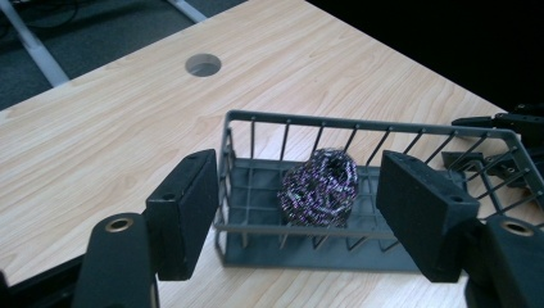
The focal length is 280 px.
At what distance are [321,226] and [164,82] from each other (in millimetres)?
285

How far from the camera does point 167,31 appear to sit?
144.7 centimetres

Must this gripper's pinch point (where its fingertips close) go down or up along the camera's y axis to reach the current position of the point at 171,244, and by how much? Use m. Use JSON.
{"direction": "down", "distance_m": 0.017}

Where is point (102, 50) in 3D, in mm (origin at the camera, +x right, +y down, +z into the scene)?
(-808, -493, 1320)

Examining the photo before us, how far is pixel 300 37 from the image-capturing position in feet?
1.438

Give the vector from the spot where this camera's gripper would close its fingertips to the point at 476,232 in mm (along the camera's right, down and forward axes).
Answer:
(39, 13, -46)

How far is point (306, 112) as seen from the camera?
1.152 ft

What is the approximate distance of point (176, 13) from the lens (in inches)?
60.66

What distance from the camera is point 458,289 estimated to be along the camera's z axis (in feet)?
0.817

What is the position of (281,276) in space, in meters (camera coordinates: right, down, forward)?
(0.010, 0.108, 0.243)

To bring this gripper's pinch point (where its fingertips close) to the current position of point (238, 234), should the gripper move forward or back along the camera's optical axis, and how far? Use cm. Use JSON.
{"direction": "forward", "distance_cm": 12.8}

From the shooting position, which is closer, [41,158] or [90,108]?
[41,158]

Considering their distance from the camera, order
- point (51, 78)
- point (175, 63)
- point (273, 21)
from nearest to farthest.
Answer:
point (175, 63) < point (273, 21) < point (51, 78)

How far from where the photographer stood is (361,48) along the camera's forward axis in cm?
43.5

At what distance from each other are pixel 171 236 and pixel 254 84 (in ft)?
1.059

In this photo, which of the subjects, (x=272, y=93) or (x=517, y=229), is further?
(x=272, y=93)

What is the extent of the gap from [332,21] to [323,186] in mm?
388

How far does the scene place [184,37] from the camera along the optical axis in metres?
0.416

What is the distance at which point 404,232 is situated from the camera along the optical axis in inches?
3.34

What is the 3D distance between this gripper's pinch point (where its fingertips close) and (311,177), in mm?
77

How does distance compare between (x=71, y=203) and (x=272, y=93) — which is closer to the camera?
(x=71, y=203)

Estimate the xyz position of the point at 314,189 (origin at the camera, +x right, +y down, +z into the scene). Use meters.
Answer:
(0.029, 0.024, 0.183)

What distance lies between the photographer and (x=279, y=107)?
353mm

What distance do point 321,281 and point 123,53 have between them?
4.738 ft

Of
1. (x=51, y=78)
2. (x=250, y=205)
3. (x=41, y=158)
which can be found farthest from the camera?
(x=51, y=78)

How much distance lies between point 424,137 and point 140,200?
33.3 cm
